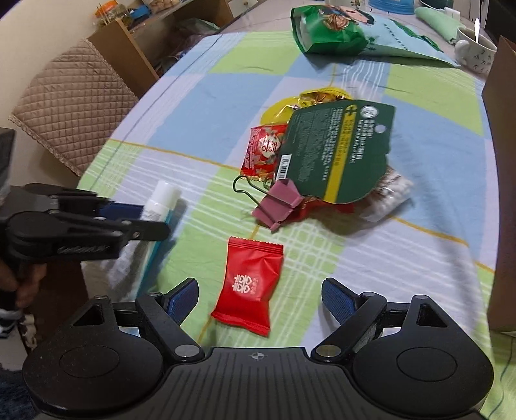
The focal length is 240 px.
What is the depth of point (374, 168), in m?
0.15
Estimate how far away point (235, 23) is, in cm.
46.1
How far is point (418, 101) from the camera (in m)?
0.22
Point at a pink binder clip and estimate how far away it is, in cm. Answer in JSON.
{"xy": [277, 203], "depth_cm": 19.6}
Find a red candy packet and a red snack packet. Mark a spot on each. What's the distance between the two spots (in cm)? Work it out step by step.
Red candy packet: pixel (250, 284), depth ≈ 17.9 cm
Red snack packet: pixel (263, 150), depth ≈ 22.8 cm
Difference across the image ≈ 11.8 cm
Depth difference = 22.8 - 17.9 = 4.9 cm
Distance = √(difference across the image² + depth difference²) = √(11.8² + 4.9²) = 12.8 cm
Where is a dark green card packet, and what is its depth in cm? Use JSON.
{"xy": [335, 151], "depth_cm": 17.2}
